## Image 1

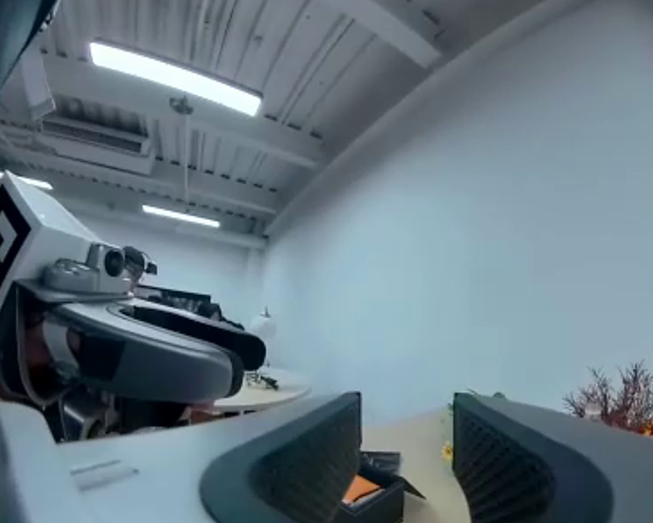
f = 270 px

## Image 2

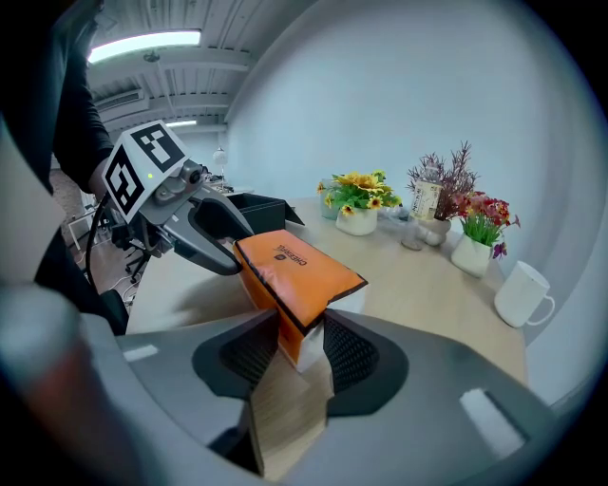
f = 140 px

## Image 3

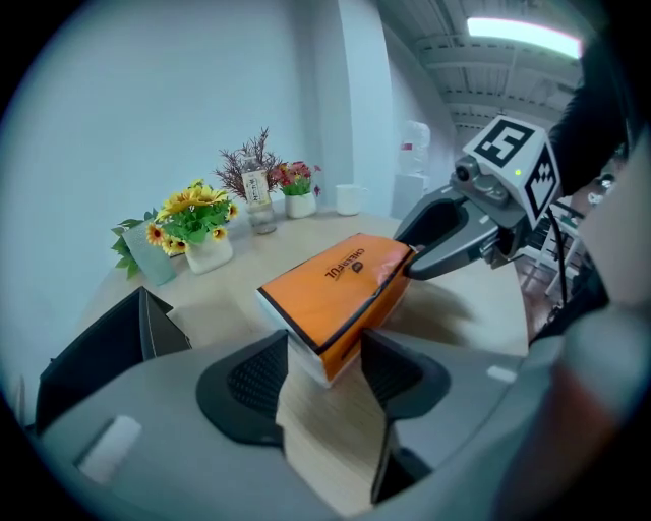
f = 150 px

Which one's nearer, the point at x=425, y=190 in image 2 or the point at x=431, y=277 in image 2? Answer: the point at x=431, y=277 in image 2
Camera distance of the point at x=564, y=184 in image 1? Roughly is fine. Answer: 0.7 m
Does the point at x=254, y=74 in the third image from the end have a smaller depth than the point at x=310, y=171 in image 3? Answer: no
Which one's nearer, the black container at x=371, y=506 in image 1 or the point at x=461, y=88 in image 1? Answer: the black container at x=371, y=506 in image 1
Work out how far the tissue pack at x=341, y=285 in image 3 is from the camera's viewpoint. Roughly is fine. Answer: 0.1 m
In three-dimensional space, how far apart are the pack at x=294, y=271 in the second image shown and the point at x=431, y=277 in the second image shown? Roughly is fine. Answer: 0.3 m
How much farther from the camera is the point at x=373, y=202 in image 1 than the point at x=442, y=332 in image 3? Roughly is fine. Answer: 1.9 m
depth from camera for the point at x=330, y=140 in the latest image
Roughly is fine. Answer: 0.9 m
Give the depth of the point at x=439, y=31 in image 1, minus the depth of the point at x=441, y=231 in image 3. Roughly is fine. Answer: 1.2 m
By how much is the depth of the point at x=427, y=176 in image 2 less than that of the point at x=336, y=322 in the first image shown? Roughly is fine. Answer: 1.9 m
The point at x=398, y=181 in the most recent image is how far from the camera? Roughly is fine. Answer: 1.3 m
